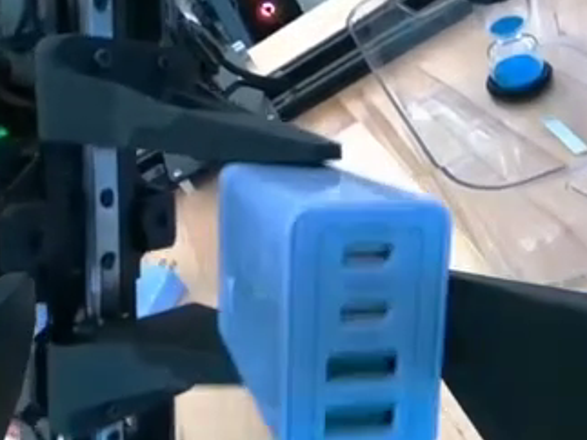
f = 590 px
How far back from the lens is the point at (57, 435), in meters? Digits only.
0.166
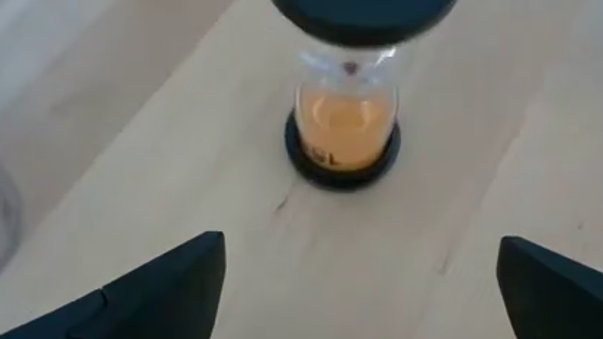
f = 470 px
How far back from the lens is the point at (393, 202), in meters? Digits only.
0.183
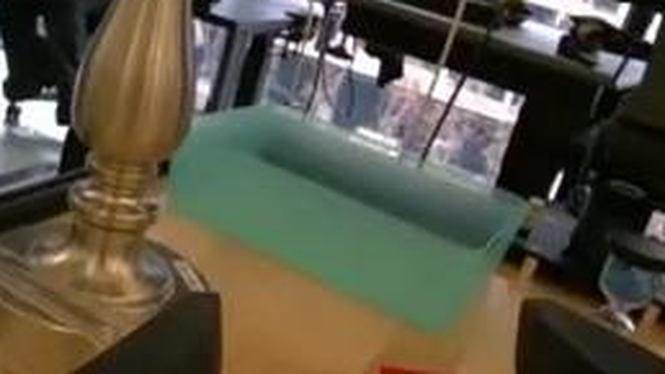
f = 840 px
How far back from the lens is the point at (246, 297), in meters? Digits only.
0.542
